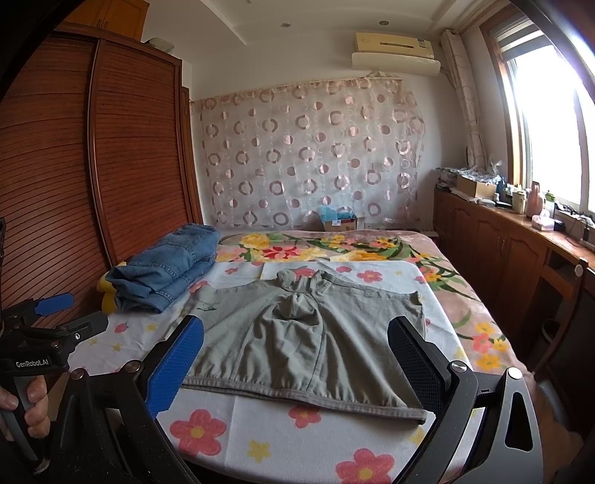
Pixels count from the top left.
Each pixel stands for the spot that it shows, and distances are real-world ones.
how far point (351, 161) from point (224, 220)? 4.5 ft
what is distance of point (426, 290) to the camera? 1.1 ft
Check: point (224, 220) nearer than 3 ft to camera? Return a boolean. False
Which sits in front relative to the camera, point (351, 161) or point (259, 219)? Point (351, 161)
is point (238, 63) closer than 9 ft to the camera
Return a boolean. True
